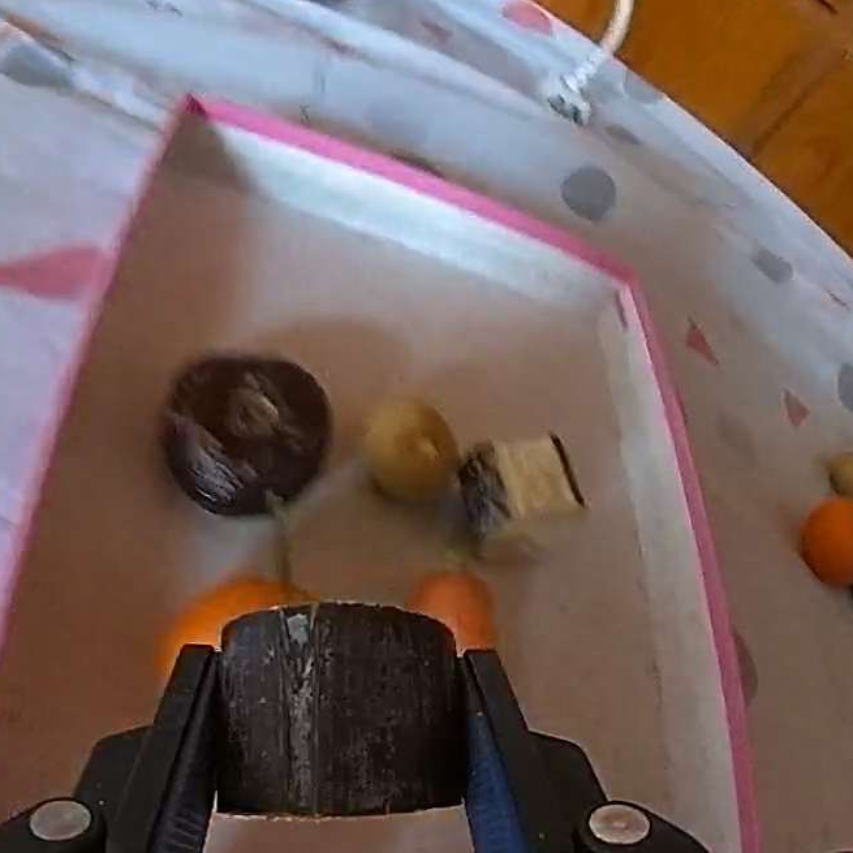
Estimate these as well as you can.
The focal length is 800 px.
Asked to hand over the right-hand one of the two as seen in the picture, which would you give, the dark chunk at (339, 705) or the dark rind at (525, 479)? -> the dark rind
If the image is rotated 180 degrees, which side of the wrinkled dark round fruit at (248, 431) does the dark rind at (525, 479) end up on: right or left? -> left
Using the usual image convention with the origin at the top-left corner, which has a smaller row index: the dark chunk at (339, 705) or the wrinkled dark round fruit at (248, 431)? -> the wrinkled dark round fruit
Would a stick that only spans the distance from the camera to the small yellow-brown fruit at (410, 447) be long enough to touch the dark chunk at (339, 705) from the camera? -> yes
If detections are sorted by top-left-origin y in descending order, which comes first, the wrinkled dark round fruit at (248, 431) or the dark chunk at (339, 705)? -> the dark chunk
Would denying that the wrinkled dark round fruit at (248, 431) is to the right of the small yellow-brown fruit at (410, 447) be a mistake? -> no
